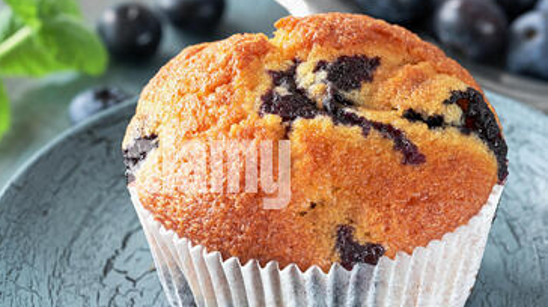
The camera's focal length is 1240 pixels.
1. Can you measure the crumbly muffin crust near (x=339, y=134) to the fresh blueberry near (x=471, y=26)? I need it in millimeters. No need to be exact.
104 millimeters
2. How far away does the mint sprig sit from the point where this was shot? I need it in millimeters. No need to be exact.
306 millimeters
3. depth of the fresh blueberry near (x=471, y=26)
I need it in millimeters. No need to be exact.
299 millimeters
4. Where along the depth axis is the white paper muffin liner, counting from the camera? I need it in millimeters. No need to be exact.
209 millimeters
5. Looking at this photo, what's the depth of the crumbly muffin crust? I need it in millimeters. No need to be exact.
208 millimeters
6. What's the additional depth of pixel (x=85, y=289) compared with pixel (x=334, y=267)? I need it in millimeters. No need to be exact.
34 millimeters
